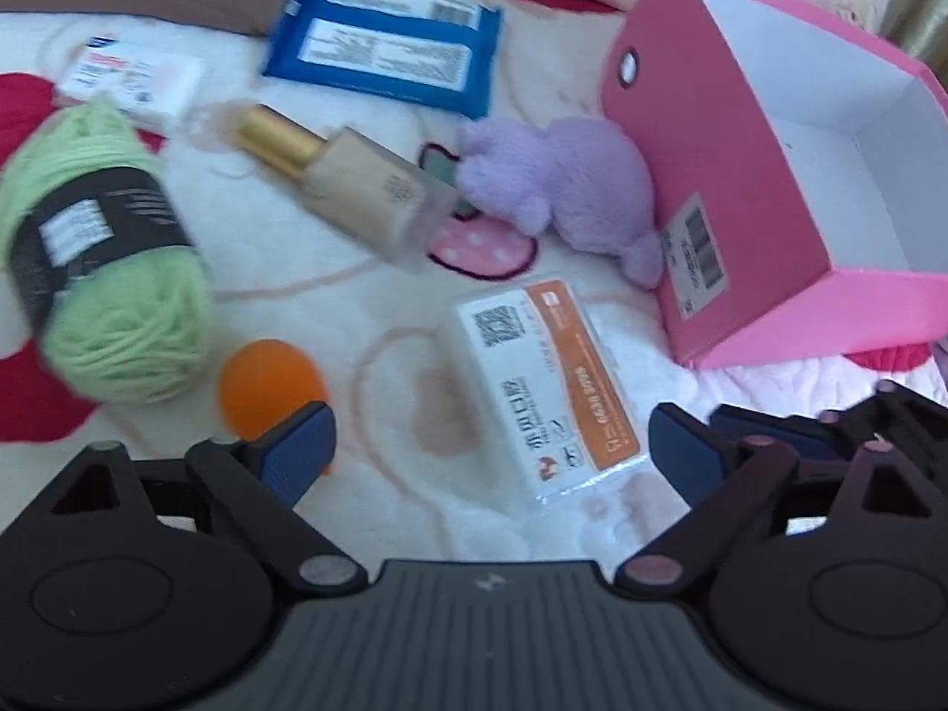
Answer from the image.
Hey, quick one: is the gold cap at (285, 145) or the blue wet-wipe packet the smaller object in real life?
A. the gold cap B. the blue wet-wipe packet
A.
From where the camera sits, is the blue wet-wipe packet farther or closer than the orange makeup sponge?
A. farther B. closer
A.
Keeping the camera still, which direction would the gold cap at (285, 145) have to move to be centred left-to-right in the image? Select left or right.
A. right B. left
A.
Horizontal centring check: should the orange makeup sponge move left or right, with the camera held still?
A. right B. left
A.
